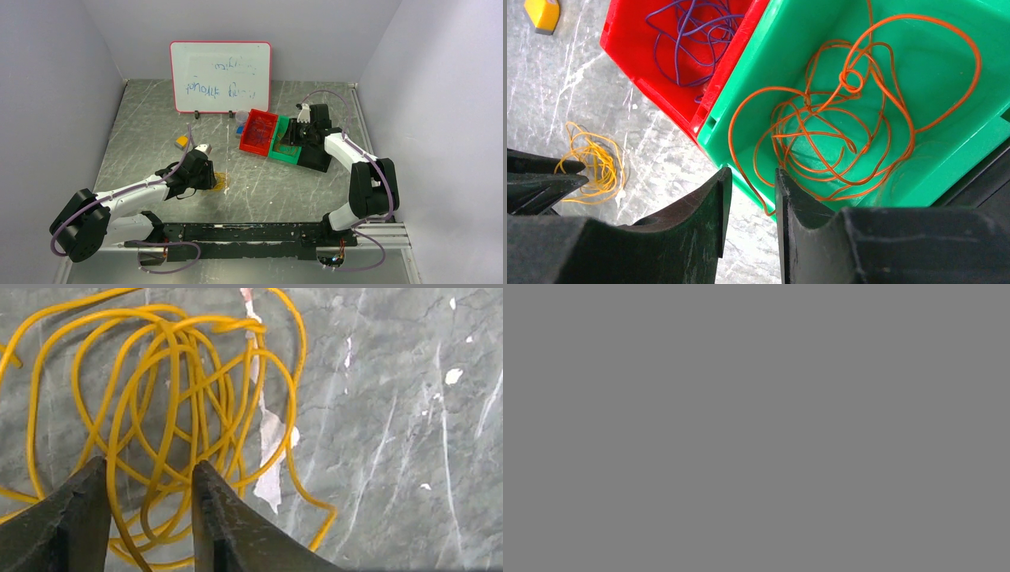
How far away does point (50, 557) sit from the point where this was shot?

It's about 7.7 centimetres away.

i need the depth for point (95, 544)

Roughly 11.6 centimetres from the viewpoint.

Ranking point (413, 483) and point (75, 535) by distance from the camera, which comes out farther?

Farther: point (413, 483)

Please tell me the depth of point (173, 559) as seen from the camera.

It's 18.4 centimetres away.

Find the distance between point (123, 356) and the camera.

I'd estimate 15.3 centimetres.

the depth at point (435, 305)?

20.4 centimetres.

